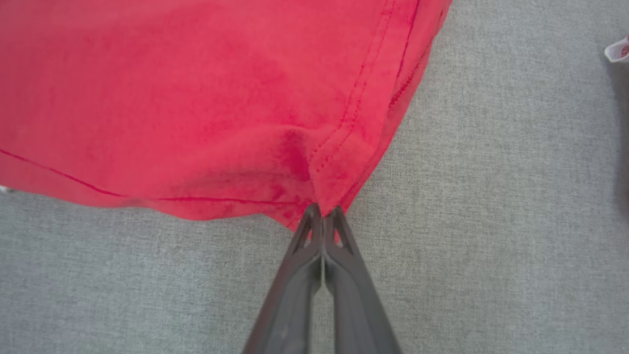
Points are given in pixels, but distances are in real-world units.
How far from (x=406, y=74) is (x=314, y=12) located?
5.7 cm

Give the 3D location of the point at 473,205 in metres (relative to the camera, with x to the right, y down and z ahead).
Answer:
(0.076, 0.014, 0.129)

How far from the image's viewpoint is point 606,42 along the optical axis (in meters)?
0.157

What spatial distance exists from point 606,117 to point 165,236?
0.237 meters

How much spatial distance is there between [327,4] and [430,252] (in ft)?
0.439

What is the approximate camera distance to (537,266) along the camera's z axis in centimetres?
12.3

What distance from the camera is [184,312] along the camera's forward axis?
0.125 m

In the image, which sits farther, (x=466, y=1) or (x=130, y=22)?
(x=466, y=1)

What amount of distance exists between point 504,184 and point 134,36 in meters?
0.185

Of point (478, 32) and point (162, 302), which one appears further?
point (478, 32)

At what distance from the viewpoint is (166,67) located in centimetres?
12.6

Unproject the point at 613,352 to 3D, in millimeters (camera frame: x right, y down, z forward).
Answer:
(142, 84, 116)

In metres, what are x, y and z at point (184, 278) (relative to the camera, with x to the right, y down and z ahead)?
(-0.058, 0.045, 0.127)

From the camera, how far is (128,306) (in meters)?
0.126

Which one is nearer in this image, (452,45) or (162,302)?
(162,302)

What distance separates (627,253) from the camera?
123 mm

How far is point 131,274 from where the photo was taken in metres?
0.128

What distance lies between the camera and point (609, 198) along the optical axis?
0.129m

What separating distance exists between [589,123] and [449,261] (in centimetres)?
11.2

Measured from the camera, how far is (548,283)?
122 mm

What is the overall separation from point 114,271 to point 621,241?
24.3 cm
